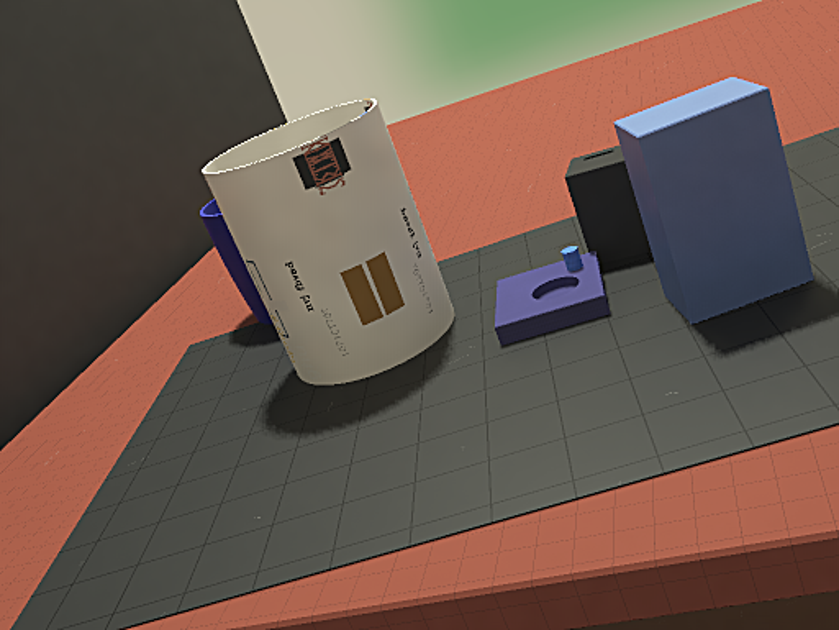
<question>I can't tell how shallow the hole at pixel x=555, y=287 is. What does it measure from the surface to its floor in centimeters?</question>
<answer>About 0.7cm</answer>
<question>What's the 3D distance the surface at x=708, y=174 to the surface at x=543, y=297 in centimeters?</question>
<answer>About 16.4cm</answer>
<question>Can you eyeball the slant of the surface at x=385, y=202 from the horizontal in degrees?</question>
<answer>About 89 deg</answer>
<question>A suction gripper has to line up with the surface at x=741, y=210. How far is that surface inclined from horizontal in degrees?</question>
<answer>About 90 deg</answer>
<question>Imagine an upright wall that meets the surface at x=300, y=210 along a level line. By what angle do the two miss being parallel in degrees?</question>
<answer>About 1 deg</answer>
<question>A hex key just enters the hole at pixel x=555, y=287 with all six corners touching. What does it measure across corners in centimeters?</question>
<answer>About 3.3cm</answer>
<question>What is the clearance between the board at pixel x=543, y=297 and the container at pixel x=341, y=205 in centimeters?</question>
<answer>About 3.7cm</answer>
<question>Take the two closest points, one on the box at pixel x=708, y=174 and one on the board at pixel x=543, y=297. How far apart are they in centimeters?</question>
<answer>About 3.5cm</answer>
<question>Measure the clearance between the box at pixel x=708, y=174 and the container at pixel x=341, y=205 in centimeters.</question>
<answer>About 15.6cm</answer>
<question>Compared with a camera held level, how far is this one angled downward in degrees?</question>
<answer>About 20 deg</answer>
